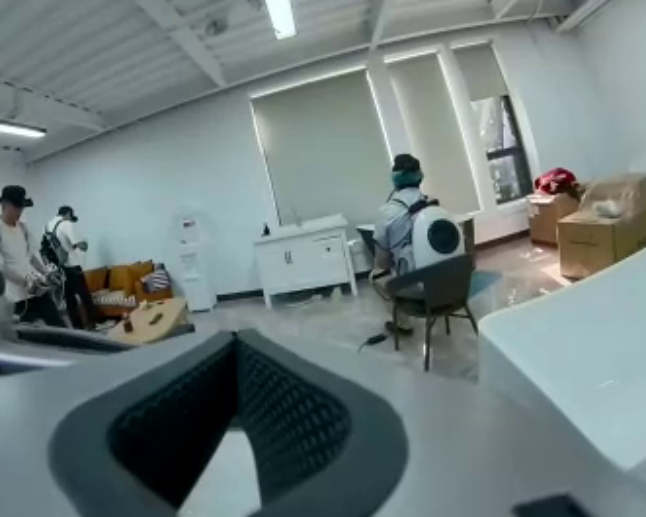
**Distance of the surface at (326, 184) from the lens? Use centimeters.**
359.3 cm.

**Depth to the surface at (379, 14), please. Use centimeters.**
241.1 cm.

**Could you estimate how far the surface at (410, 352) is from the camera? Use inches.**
80.4 in.

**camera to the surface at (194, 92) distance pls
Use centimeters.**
302.0 cm.

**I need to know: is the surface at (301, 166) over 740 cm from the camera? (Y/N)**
N.

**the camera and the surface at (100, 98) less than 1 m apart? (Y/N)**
N.

